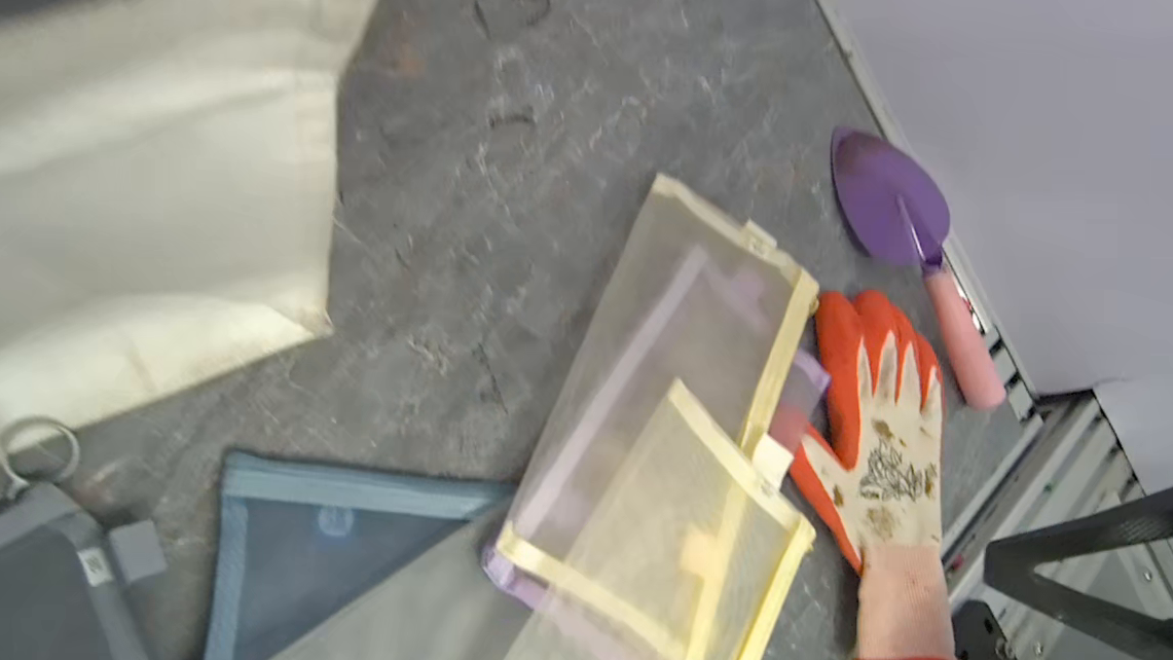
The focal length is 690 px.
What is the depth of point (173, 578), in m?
0.279
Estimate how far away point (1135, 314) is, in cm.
50.6
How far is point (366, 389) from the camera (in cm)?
32.3
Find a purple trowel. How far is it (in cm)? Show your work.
Position in the image: (890, 197)
Endpoints: (846, 128), (996, 372)
Span in pixels = sqrt((996 - 846)^2 + (372 - 128)^2) = 286 px
Real span: about 18.7 cm
Distance = focal length * real span / span in pixels = 690 * 18.7 / 286 = 45.1 cm
